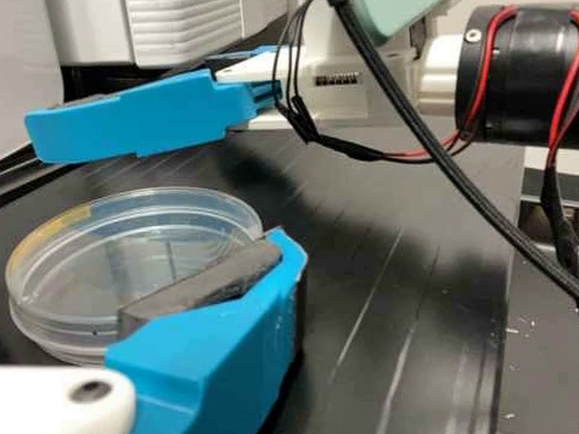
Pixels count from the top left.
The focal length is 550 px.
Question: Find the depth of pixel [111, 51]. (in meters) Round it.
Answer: 0.33

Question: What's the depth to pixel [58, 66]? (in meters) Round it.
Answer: 0.34

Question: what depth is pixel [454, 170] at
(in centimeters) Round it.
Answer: 15

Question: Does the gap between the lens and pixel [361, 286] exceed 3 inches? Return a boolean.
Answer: True

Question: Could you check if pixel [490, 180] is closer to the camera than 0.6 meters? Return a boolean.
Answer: True

